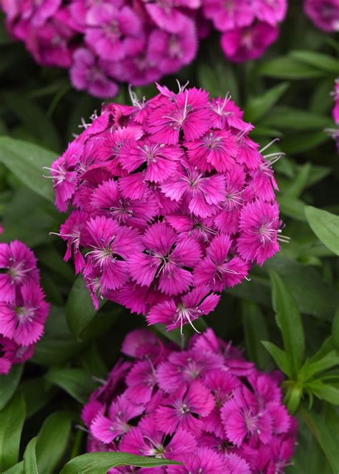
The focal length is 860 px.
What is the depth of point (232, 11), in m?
0.406
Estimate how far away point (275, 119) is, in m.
0.424
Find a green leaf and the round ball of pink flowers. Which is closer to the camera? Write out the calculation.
Green leaf: at (288, 322), depth ≈ 33.6 cm
Round ball of pink flowers: at (166, 204), depth ≈ 29.0 cm
Depths: 29.0 < 33.6
Answer: round ball of pink flowers
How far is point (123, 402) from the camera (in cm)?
32.4
